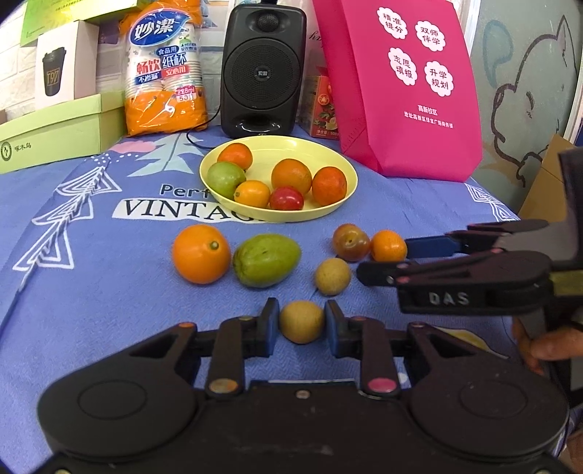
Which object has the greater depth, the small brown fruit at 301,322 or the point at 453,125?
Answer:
The point at 453,125
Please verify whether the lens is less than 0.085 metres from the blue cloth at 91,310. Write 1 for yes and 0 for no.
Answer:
0
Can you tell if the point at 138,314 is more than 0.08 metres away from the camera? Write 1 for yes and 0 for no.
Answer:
1
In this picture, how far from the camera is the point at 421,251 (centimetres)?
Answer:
22.0 centimetres
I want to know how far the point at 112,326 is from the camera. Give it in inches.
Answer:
5.9 inches
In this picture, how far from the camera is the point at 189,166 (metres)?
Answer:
0.334 metres
